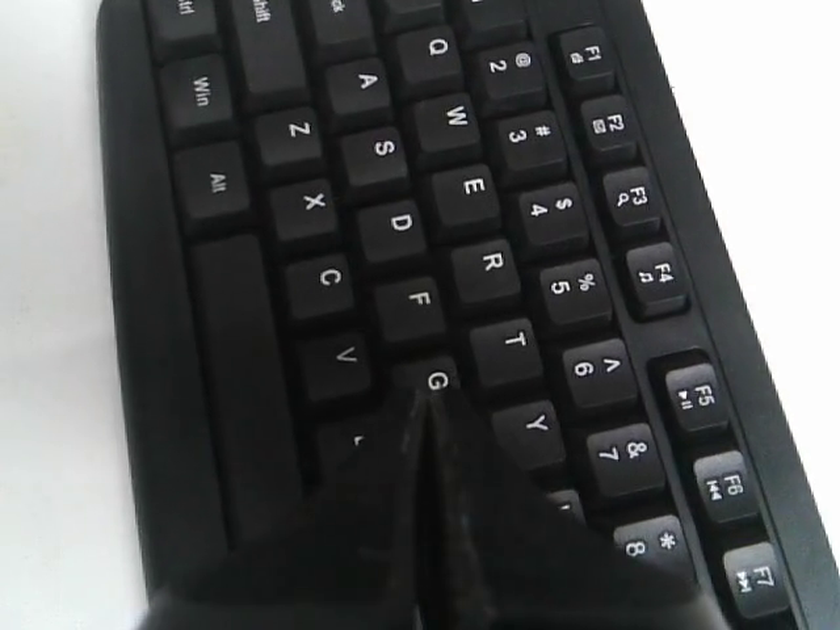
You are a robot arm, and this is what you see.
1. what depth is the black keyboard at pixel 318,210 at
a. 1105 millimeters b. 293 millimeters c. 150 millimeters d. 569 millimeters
c
